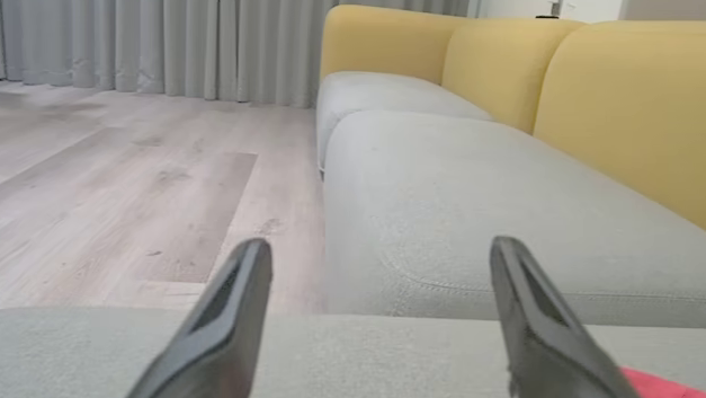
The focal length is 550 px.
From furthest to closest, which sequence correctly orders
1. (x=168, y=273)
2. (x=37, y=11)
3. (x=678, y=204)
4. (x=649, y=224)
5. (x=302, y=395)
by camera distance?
(x=37, y=11) → (x=168, y=273) → (x=678, y=204) → (x=649, y=224) → (x=302, y=395)

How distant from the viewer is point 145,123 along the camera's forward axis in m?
2.709

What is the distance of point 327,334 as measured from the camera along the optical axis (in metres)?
0.398

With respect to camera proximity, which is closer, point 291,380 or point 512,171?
point 291,380

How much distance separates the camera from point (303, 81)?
357.3cm

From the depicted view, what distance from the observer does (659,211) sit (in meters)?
0.847

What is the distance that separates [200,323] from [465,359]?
319 millimetres

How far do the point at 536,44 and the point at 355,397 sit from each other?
1564 mm

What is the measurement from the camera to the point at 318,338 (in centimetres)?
38.9

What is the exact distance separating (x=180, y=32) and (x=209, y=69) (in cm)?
27.2

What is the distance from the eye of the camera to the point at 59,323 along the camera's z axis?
1.317 ft

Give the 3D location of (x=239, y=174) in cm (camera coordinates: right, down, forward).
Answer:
(-41.6, -8.9, 204.3)

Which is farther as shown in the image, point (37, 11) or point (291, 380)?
point (37, 11)

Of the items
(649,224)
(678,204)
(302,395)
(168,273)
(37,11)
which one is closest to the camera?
(302,395)

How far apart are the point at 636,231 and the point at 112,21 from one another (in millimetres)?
3399

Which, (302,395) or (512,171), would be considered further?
(512,171)

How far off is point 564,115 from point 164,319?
4.206 ft

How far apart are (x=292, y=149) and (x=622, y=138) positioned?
1.568 meters

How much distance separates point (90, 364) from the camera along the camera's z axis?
0.344 meters

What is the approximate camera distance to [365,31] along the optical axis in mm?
2724

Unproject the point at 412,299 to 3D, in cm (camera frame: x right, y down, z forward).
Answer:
(6.4, 10.8, 58.4)

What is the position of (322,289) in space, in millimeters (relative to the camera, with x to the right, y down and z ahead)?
(-68, 204, 1240)

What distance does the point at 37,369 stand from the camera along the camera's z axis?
335mm
